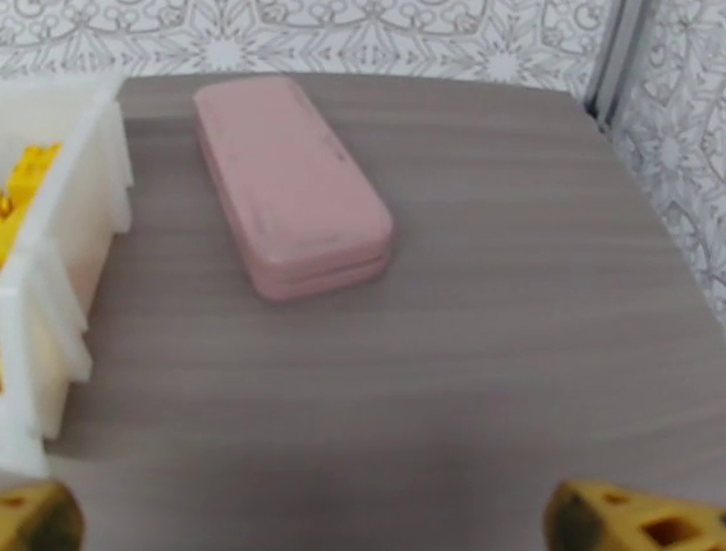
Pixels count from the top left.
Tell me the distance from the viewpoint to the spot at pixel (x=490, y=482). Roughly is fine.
192 mm, roughly.

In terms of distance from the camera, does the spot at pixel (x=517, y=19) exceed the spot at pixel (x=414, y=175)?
yes

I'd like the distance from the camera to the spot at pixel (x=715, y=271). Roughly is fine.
Its depth is about 341 mm.

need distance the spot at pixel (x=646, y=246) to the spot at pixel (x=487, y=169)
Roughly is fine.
I'd say 116 mm.

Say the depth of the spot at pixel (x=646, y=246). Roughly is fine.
Close to 301 mm.

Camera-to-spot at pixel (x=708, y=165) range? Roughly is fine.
I'd say 344 mm.

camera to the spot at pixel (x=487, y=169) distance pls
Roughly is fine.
It's about 334 mm away.

